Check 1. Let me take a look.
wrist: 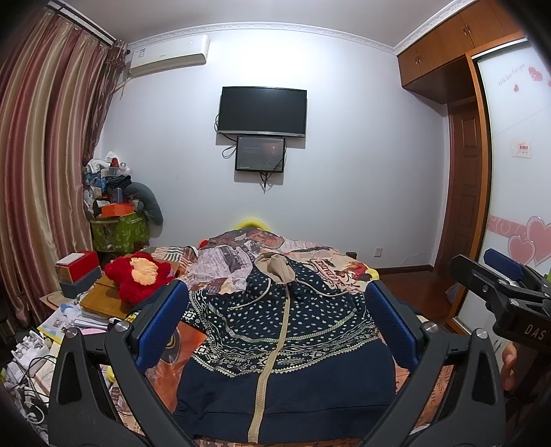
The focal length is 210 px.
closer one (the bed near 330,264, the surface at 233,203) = The bed near 330,264.
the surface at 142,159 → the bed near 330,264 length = 1.85 metres.
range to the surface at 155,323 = 0.07 metres.
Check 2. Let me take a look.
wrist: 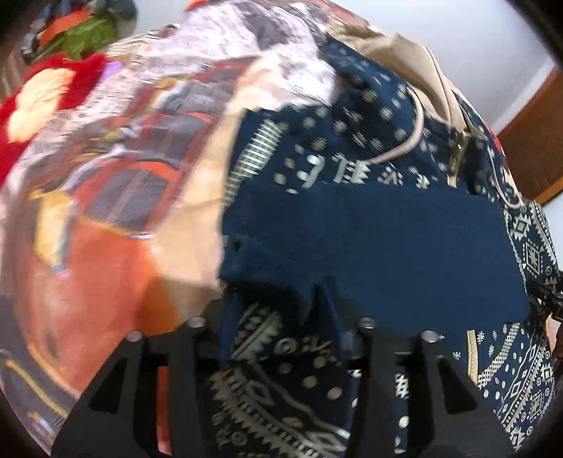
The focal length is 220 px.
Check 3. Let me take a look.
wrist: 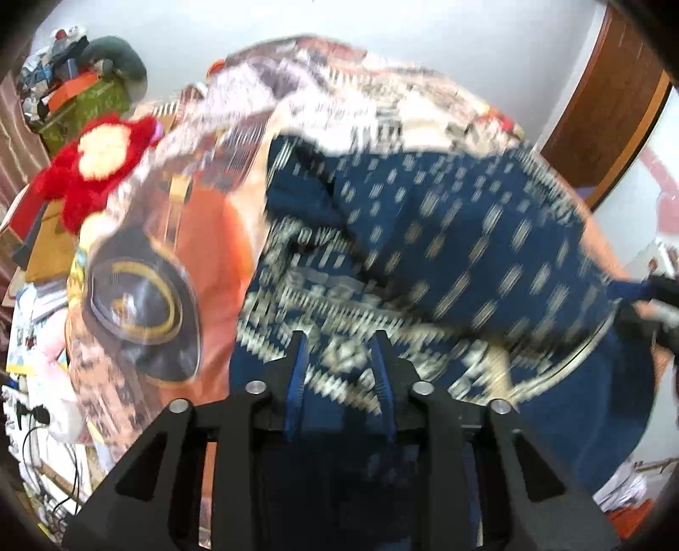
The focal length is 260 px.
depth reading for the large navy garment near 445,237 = 0.18 metres.
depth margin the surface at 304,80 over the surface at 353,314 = 0.24 metres.
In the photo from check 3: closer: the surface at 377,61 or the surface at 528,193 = The surface at 528,193.
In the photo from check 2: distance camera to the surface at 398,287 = 0.13 metres.
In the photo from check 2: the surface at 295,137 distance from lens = 0.17 metres.
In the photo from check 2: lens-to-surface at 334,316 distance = 0.08 metres.
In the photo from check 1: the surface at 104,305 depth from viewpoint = 0.54 metres.
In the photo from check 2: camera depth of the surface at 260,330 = 0.11 metres.
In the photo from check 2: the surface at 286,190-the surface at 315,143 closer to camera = The surface at 286,190.
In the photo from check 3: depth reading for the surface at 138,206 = 0.20 metres.
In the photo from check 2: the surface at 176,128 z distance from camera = 0.13 metres.
